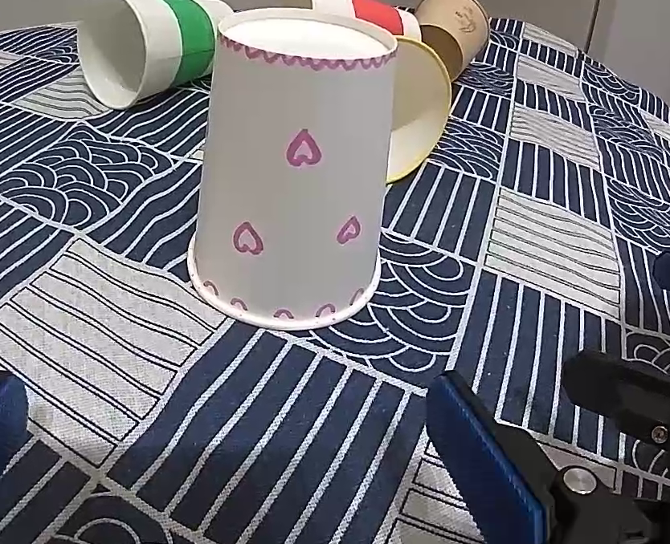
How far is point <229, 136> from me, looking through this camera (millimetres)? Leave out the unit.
132

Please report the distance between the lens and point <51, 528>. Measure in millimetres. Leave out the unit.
100

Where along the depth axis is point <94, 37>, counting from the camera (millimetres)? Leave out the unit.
254

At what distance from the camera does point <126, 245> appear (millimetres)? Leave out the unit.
180

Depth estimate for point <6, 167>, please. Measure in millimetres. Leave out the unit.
206

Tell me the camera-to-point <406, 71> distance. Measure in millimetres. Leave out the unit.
216

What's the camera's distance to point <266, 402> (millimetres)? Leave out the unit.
144

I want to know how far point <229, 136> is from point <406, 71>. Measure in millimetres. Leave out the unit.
119

